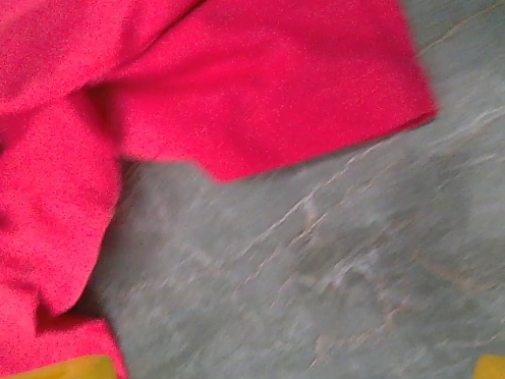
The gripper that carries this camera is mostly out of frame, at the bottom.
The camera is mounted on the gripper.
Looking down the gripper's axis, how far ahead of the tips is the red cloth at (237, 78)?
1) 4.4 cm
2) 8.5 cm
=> 2
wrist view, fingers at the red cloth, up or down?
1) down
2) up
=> 2
